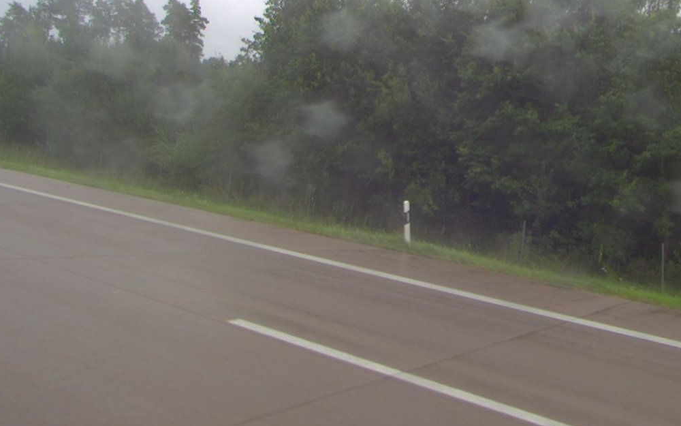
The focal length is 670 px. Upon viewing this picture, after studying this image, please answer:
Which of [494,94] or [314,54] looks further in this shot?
[314,54]

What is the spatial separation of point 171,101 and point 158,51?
4.48 metres

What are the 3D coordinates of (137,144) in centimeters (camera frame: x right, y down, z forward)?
(-1187, -397, 4177)

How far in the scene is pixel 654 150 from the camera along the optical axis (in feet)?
71.9

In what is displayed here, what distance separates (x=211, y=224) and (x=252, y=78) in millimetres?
24045

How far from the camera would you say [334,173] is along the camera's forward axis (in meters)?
34.4

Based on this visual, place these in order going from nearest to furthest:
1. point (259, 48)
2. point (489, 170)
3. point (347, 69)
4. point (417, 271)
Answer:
point (417, 271), point (489, 170), point (347, 69), point (259, 48)

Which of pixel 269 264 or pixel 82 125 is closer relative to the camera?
pixel 269 264

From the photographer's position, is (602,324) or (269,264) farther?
(269,264)

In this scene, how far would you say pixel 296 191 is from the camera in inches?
1430

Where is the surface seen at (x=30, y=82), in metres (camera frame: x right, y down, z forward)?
(-21.74, -8.97, 50.71)

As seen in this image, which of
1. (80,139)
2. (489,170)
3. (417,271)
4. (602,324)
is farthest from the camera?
(80,139)

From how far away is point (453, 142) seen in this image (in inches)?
1120

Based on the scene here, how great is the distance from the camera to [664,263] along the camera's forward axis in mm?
24589

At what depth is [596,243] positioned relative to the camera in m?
24.4

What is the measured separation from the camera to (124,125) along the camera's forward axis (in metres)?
42.5

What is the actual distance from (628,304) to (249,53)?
120 feet

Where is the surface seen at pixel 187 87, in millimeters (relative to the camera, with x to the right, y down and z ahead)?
(-10467, -8406, 48259)

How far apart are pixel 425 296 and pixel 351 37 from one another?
24.9 metres

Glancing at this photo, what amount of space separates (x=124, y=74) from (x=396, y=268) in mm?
37812

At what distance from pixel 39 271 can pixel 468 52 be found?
23.4 metres

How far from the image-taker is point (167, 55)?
153 feet

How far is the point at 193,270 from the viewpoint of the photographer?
8467mm
